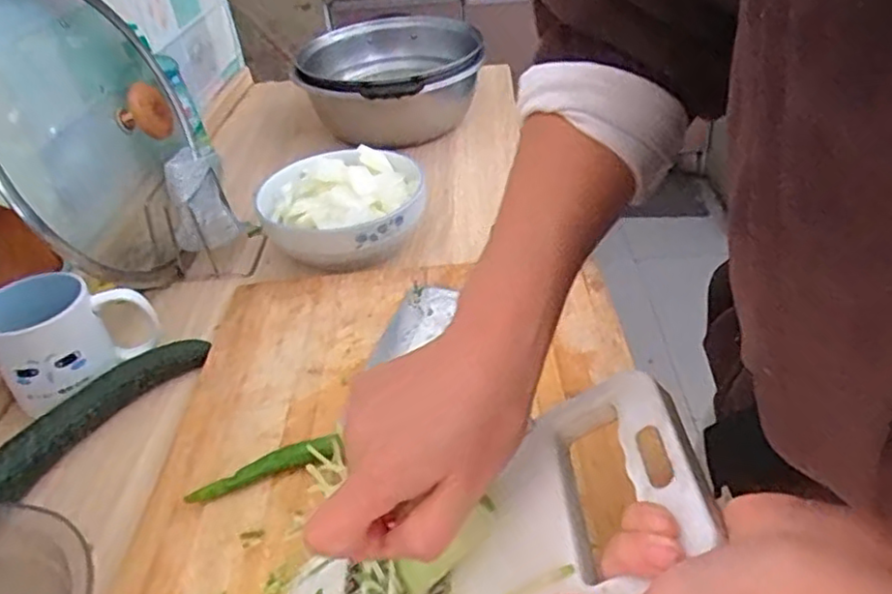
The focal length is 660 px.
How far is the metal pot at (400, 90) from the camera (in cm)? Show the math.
Edge pixels: (293, 78), (477, 78)
Actual span ≈ 27.3 cm
Span in pixels = 477 - 293 = 184 px
Depth = focal length * actual span / span in pixels = 660 * 27.3 / 184 = 97.9 cm
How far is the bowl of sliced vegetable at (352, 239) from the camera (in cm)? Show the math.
Edge pixels: (255, 207), (425, 207)
Actual span ≈ 18.5 cm
Span in pixels = 425 - 255 = 170 px
Depth = focal length * actual span / span in pixels = 660 * 18.5 / 170 = 71.8 cm
